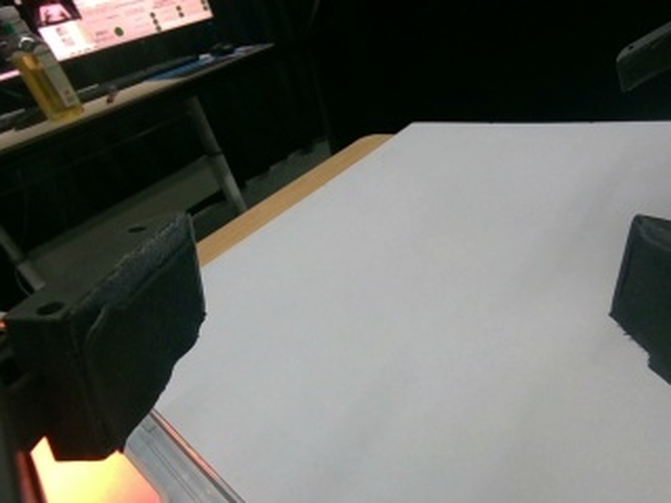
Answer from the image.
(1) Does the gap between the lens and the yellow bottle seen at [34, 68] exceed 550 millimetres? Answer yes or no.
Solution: yes
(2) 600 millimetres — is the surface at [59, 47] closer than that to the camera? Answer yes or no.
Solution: no
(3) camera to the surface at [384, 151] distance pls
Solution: 604 millimetres
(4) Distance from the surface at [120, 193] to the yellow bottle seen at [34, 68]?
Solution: 666 millimetres
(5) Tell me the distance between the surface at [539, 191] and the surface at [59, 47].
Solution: 1561 millimetres
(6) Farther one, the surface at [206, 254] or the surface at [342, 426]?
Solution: the surface at [206, 254]
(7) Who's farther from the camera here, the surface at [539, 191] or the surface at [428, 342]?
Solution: the surface at [539, 191]
